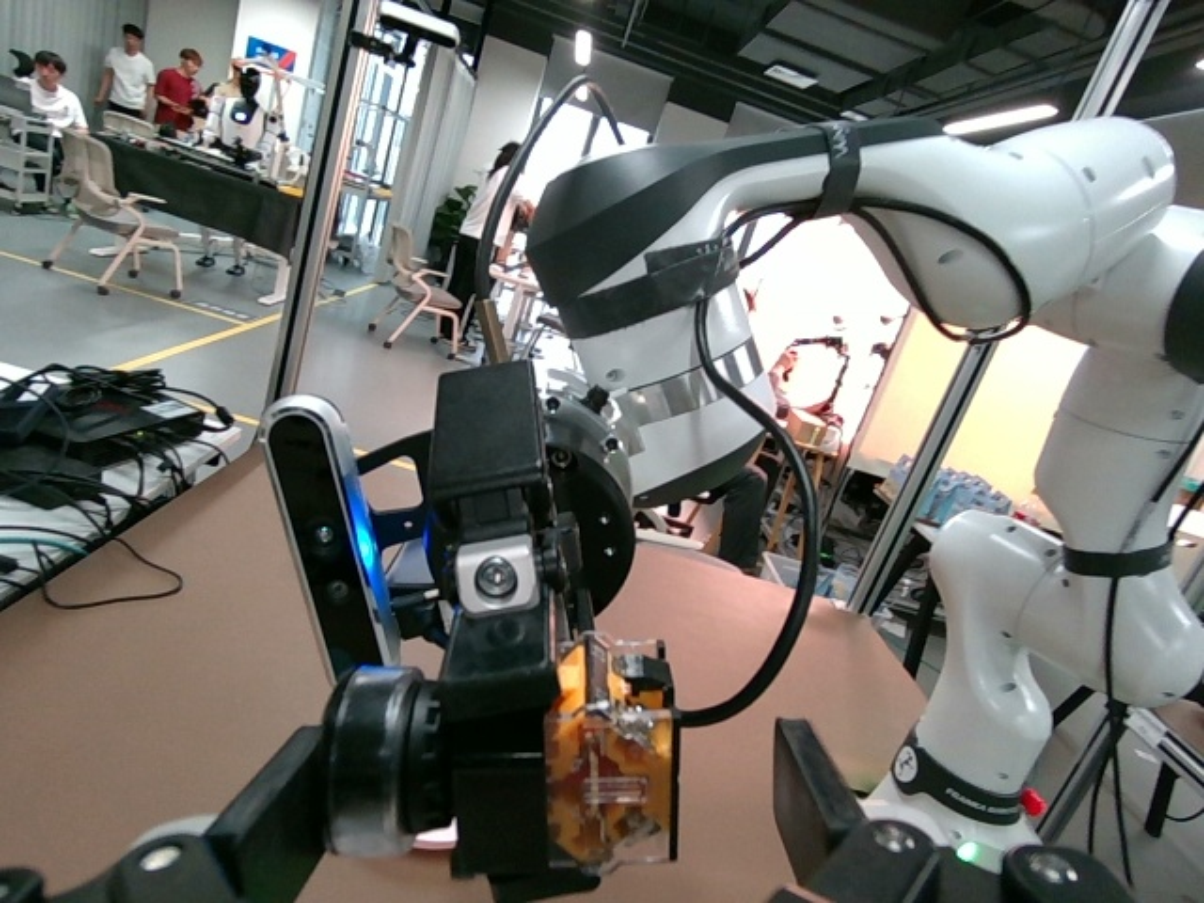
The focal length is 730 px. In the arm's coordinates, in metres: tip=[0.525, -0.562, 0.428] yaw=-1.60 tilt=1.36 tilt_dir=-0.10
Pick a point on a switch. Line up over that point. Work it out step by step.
Switch: pixel (616, 755)
Going straight down, the gripper lands at: (562, 735)
Error right in the image ≈ 0.008 m
Error up in the image ≈ -0.019 m
Image right, in the arm's axes = (cos(yaw), sin(yaw)) = (cos(-1.60), sin(-1.60)) = (-0.029, -1.000)
Image up, in the arm's axes = (-sin(yaw), cos(yaw)) = (1.000, -0.029)
Move = error right × image right + error up × image up = 0.008 × (-0.029, -1.000) + (-0.019) × (1.000, -0.029) = (-0.019, -0.007) m
New position = tip + move = (0.525, -0.562) + (-0.019, -0.007) = (0.506, -0.569) m
Length of the move = √((-0.019)² + (-0.007)²) = 0.02025 m
Lined up before moving (within 0.02 m)? 0.02025 ≥ 0.02, so no
